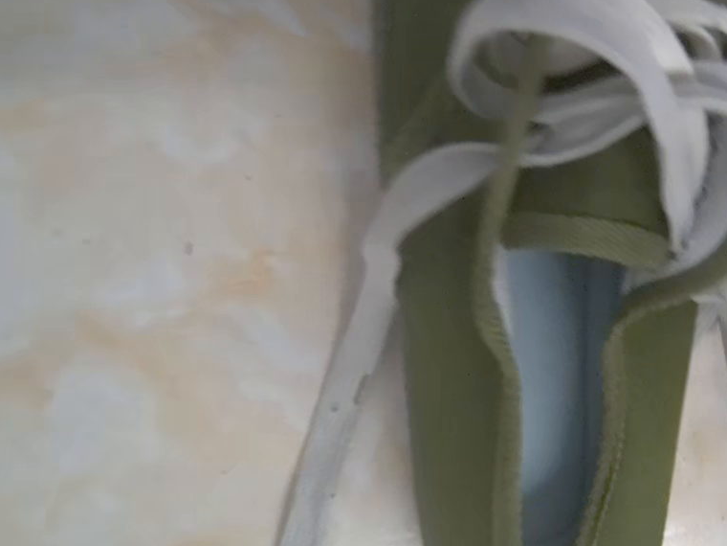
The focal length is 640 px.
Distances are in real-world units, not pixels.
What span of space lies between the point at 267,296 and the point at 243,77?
0.176 feet

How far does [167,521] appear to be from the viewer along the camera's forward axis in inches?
7.76

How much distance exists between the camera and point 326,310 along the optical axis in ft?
0.64

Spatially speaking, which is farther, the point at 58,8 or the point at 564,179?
the point at 58,8

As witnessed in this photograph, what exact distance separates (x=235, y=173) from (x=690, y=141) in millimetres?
119

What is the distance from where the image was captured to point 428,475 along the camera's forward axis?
163 mm

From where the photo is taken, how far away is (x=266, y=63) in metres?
0.19

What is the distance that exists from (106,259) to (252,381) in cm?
4.5

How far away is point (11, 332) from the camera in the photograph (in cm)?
18.8

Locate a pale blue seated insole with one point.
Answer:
(561, 394)

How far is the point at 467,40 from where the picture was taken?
0.388 ft

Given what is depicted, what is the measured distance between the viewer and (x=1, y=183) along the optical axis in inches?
7.22

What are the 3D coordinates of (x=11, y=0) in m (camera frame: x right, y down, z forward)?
(-0.073, -0.056, 0.179)

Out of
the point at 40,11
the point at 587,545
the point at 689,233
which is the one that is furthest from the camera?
the point at 40,11

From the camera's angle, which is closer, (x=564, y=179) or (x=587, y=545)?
(x=564, y=179)

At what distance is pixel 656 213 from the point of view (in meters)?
0.12

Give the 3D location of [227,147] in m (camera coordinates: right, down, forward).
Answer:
(-0.032, -0.030, 0.187)

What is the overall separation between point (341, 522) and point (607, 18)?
156mm
